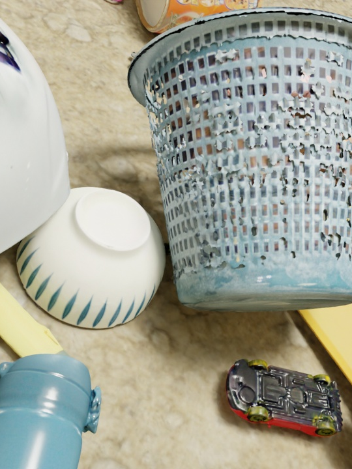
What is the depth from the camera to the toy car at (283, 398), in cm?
48.7
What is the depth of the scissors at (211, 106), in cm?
69.5
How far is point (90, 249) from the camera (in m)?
0.436
